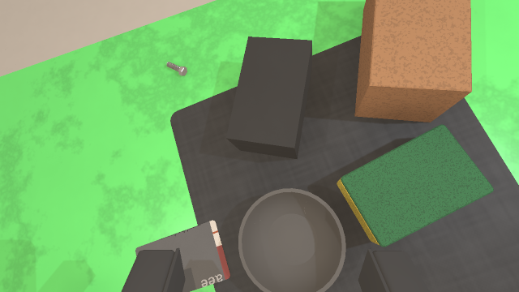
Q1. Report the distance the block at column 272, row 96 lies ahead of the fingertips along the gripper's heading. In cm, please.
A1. Roughly 15 centimetres.

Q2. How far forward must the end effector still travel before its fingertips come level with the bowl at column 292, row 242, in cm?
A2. 10 centimetres or so.

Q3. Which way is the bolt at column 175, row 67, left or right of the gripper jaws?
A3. Left, as far as I can tell.

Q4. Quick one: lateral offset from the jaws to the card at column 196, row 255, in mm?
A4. Roughly 64 millimetres left for the card at column 196, row 255.

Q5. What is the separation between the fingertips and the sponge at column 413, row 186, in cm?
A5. My estimate: 15 centimetres.

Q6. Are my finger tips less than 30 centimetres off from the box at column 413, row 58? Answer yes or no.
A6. yes

